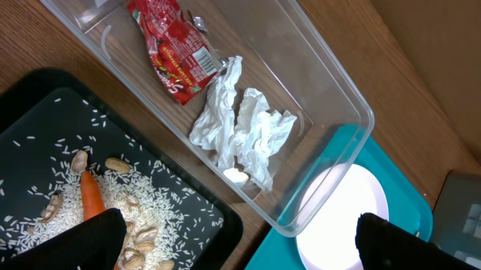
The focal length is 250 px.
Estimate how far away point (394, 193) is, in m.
0.449
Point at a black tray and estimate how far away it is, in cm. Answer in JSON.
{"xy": [27, 104], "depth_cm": 24.2}
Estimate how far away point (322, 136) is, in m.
0.387
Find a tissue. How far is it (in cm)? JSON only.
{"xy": [213, 130], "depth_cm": 29.7}
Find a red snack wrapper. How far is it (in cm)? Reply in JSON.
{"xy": [186, 67], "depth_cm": 27.9}
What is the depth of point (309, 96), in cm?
34.7
